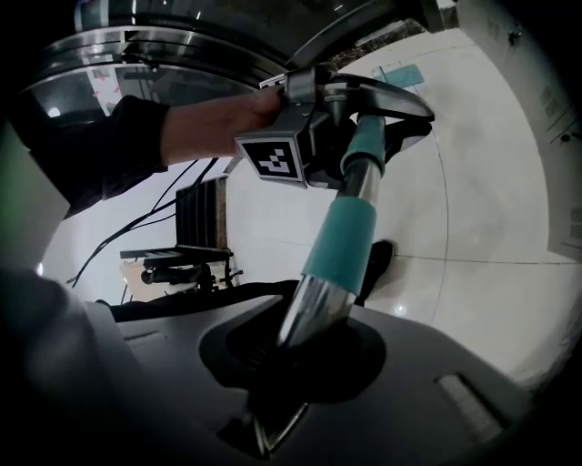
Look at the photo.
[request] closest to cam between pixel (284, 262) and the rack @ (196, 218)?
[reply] Pixel (284, 262) is nearer.
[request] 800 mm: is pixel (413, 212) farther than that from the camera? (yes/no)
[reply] No.
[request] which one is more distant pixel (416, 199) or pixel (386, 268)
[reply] It's pixel (386, 268).
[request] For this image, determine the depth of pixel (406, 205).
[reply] It's about 383 mm away.
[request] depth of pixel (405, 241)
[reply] Maybe 390 mm.
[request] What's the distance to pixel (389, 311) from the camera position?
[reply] Depth: 420 mm.
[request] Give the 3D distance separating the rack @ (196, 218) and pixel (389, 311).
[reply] approx 2541 mm
